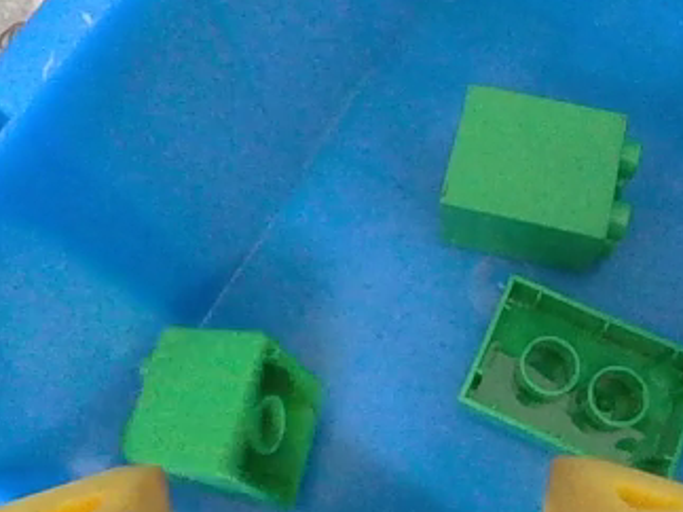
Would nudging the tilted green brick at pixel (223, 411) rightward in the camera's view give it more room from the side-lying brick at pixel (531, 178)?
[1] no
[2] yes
1
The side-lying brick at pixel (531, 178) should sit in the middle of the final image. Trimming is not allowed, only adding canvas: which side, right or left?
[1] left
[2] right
2
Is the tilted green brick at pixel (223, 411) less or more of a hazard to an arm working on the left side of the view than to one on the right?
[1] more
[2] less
1
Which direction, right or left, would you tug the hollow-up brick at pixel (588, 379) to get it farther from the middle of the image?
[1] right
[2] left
1
